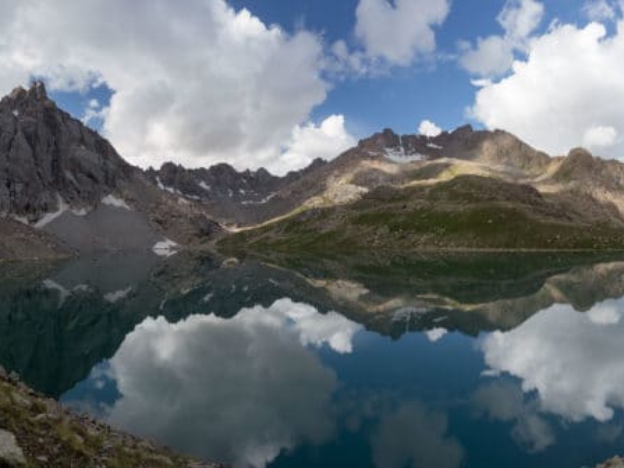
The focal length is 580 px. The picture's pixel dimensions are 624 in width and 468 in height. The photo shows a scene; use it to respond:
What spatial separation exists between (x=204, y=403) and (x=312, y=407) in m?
7.62

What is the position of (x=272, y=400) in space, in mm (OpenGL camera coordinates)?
(-2239, -11269, -40711)

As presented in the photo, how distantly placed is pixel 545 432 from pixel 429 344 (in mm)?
26387

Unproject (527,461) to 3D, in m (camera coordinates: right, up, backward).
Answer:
(10.83, -11.45, -27.47)

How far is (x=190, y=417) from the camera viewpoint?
38517 mm

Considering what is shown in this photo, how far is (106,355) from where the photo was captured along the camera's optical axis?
202 feet

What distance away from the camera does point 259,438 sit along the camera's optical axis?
33.5 m

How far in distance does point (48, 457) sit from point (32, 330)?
65.2 m

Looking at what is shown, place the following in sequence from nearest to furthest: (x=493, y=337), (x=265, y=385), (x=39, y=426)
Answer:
(x=39, y=426) → (x=265, y=385) → (x=493, y=337)

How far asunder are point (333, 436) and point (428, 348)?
24.2m

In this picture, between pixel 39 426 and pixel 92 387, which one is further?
pixel 92 387

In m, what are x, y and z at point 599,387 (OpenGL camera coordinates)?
(20.14, -10.84, -37.35)

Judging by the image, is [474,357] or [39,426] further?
[474,357]

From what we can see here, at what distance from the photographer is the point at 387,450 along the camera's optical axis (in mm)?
30389

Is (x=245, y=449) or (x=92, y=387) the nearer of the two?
(x=245, y=449)

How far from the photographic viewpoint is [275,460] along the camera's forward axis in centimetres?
3036

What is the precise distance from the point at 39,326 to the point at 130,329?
43.0ft

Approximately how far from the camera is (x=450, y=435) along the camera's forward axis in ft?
104

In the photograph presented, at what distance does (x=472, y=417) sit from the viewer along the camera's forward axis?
3418 cm

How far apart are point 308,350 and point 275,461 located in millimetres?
27492

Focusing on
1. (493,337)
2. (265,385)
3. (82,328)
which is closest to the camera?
(265,385)

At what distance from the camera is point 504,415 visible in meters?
33.8

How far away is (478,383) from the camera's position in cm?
4145
